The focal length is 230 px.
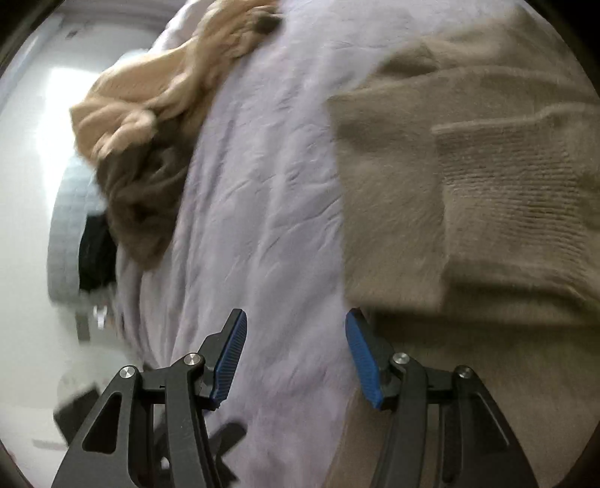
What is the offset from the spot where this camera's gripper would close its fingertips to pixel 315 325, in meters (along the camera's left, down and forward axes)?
(-0.012, 0.008, 0.009)

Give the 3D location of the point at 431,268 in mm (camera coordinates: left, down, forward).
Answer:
(-56, 6, 83)

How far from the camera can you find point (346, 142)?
129 mm

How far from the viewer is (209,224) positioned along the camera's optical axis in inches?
10.24

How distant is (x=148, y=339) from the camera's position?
460mm

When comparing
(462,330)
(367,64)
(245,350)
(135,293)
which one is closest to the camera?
(462,330)

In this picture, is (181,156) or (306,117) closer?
(306,117)

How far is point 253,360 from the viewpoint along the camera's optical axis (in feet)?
0.569

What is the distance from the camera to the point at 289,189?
17.0 cm

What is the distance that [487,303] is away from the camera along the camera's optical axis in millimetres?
64

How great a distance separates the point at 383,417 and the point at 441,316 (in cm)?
6.2

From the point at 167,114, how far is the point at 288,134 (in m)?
0.340

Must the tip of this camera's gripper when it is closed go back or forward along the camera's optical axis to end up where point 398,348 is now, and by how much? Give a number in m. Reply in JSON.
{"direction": "back", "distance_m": 0.032}

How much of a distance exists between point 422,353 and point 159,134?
489mm

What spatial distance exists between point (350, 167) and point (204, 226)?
20.4 cm

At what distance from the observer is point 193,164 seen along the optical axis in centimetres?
30.8

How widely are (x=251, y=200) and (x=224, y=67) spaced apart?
31.6 centimetres

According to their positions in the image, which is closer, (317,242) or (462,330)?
(462,330)

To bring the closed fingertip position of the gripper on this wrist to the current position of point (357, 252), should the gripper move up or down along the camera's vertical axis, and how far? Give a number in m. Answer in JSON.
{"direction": "up", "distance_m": 0.037}

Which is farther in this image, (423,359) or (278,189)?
(278,189)

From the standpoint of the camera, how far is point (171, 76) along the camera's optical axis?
0.992ft

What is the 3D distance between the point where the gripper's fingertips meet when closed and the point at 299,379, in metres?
0.048

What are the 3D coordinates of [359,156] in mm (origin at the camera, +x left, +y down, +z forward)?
(-38, -57, 121)

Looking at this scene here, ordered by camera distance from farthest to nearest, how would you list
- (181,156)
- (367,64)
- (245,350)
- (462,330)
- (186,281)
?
(181,156) > (186,281) > (245,350) > (367,64) > (462,330)

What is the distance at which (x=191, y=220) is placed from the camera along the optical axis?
0.975 feet

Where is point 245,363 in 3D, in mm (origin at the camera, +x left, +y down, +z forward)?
(43, 94, 180)
